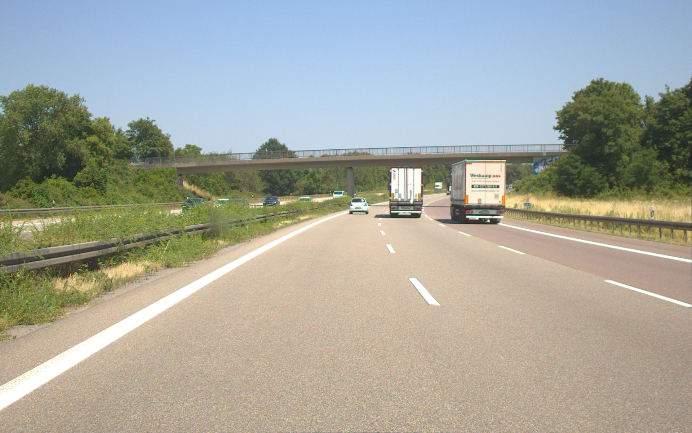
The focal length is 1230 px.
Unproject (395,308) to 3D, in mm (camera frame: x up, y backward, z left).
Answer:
(-1362, -17578, -738)

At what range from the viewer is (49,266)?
20.2 metres

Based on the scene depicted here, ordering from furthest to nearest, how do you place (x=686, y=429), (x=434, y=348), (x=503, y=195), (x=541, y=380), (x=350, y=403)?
(x=503, y=195), (x=434, y=348), (x=541, y=380), (x=350, y=403), (x=686, y=429)

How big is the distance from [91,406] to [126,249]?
17.8 m

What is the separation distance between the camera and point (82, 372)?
35.8ft

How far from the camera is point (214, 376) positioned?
10722 millimetres

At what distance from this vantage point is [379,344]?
13.2 m

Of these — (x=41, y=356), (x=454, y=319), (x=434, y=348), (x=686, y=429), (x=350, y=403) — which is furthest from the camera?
(x=454, y=319)

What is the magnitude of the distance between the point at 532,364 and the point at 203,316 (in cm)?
579

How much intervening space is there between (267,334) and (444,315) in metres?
3.47

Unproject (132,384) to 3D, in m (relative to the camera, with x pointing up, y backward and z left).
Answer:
(-1.41, -10.20, 1.75)

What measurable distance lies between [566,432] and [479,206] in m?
68.6

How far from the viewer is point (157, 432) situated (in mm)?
8119

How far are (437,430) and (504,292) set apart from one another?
1291 cm

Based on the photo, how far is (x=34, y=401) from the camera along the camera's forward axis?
9443mm

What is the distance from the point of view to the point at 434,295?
20150mm

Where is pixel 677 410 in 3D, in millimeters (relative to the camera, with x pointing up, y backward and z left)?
(-1479, -9270, -2504)

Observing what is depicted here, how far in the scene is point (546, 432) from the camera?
8.22m

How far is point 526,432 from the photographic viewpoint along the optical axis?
8.28 metres

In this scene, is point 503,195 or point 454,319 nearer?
point 454,319

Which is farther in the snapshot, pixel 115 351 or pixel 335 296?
pixel 335 296

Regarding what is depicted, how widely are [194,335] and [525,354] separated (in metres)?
3.77
